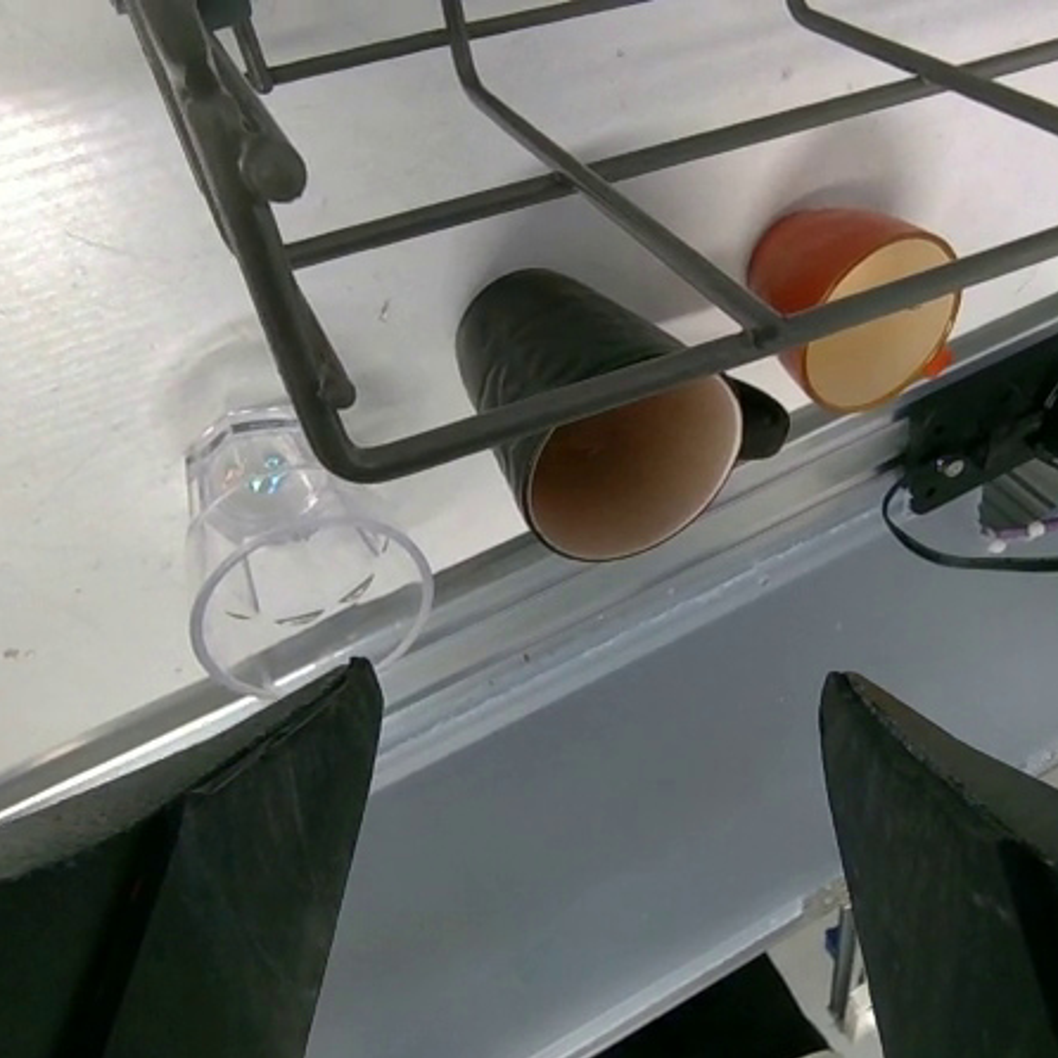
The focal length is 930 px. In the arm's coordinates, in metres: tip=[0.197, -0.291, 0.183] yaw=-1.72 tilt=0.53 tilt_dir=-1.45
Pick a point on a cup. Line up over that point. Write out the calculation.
Cup: pixel (608, 485)
Where the gripper would land: (315, 271)
Error right in the image ≈ 0.063 m
Error up in the image ≈ -0.062 m
Image right, in the arm's axes = (cos(yaw), sin(yaw)) = (cos(-1.72), sin(-1.72)) = (-0.149, -0.989)
Image up, in the arm's axes = (-sin(yaw), cos(yaw)) = (0.989, -0.149)
Move = error right * image right + error up * image up = 0.063 * (-0.149, -0.989) + (-0.062) * (0.989, -0.149) = (-0.071, -0.053) m
Goal = tip + move = (0.197, -0.291) + (-0.071, -0.053) = (0.126, -0.344) m
Length of the move = sqrt((-0.071)^2 + (-0.053)^2) = 0.089 m
Lined up to begin with (within 0.02 m)? 0.089 >= 0.02, so no
